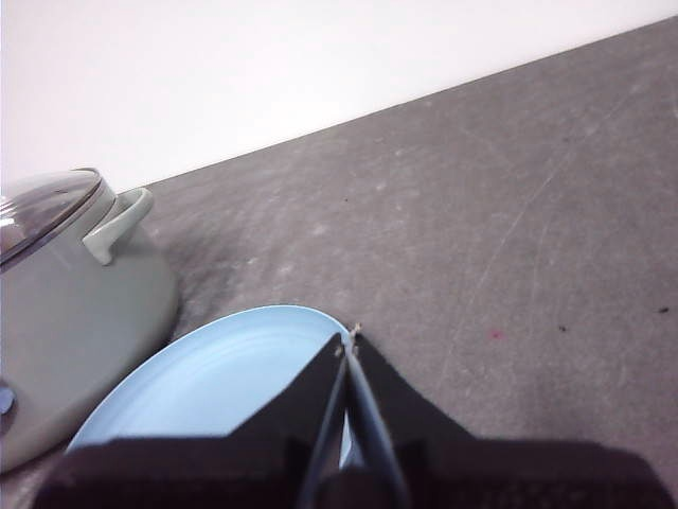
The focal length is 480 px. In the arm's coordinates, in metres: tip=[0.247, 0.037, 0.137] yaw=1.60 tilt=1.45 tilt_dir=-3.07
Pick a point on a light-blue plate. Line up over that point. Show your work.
Light-blue plate: at (206, 382)
Spot straight below the gripper: below the image
Offset right in the image ≈ -0.147 m
Offset up in the image ≈ 0.153 m
Image right, in the arm's axes = (cos(yaw), sin(yaw)) = (cos(1.60), sin(1.60)) = (-0.029, 1.000)
Image up, in the arm's axes = (-sin(yaw), cos(yaw)) = (-1.000, -0.029)
Move = offset right × image right + offset up × image up = -0.147 × (-0.029, 1.000) + 0.153 × (-1.000, -0.029) = (-0.149, -0.151) m
New position = tip + move = (0.247, 0.037) + (-0.149, -0.151) = (0.098, -0.114) m
Length of the move = √((-0.149)² + (-0.151)²) = 0.212 m
Lined up before moving (within 0.02 m)? 0.212 ≥ 0.02, so no
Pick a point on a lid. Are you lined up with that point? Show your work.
Lid: at (36, 204)
Spot straight below the gripper: below the image
Offset right in the image ≈ -0.292 m
Offset up in the image ≈ 0.298 m
Image right, in the arm's axes = (cos(yaw), sin(yaw)) = (cos(1.60), sin(1.60)) = (-0.029, 1.000)
Image up, in the arm's axes = (-sin(yaw), cos(yaw)) = (-1.000, -0.029)
Move = offset right × image right + offset up × image up = -0.292 × (-0.029, 1.000) + 0.298 × (-1.000, -0.029) = (-0.290, -0.301) m
New position = tip + move = (0.247, 0.037) + (-0.290, -0.301) = (-0.043, -0.264) m
Length of the move = √((-0.290)² + (-0.301)²) = 0.418 m
Lined up (within 0.02 m)? 0.418 ≥ 0.02, so no
